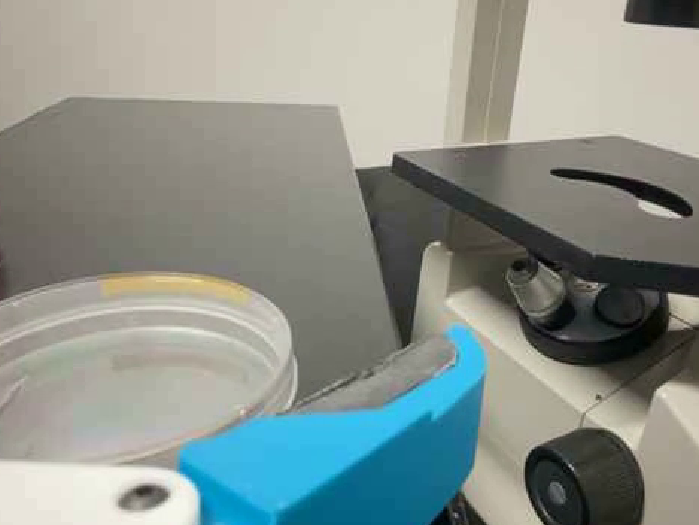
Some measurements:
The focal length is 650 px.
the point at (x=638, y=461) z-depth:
27.5 centimetres
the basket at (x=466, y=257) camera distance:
basket not found
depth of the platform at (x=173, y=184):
38.1 centimetres
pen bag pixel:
no pen bag in this image
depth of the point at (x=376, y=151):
106.7 centimetres
